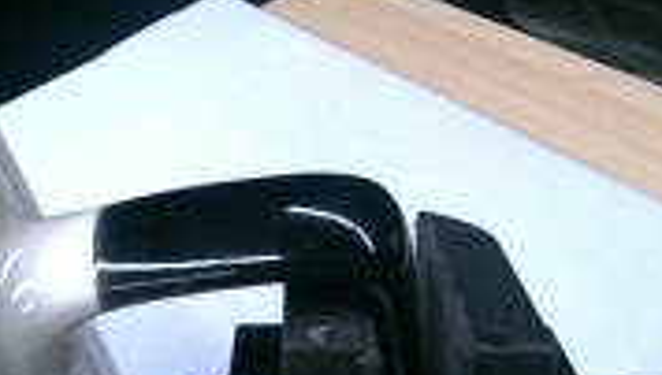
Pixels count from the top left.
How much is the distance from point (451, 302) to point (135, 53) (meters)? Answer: They're about 0.371 m apart.
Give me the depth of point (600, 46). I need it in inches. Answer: 63.1 in from the camera.
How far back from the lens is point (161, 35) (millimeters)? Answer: About 436 mm from the camera.
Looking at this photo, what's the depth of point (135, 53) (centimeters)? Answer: Its depth is about 42.3 cm.
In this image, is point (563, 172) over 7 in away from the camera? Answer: Yes.
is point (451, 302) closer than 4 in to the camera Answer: Yes.
